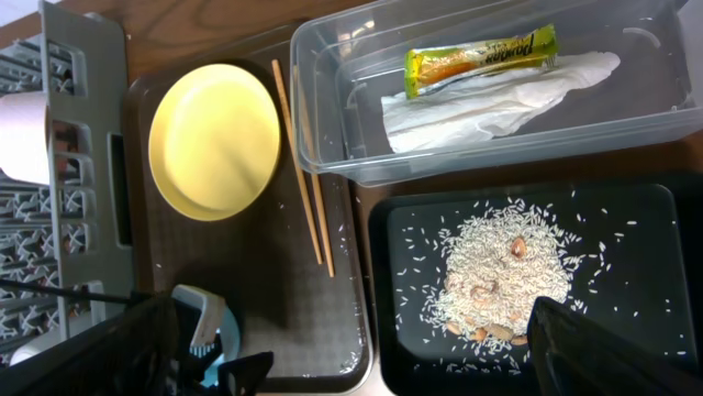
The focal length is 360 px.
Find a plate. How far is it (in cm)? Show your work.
Pixel: (215, 130)
Opposite edges: (214, 65), (214, 220)
Size in the image = 220 - 65 = 155 px
True size ~ 18.5 cm
Distance from the camera = focal length * true size / size in the image = 360 * 18.5 / 155 = 43.0 cm
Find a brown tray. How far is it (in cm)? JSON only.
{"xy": [243, 256], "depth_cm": 42.2}
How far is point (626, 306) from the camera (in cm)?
30.4
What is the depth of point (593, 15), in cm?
30.9
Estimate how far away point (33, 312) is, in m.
0.449
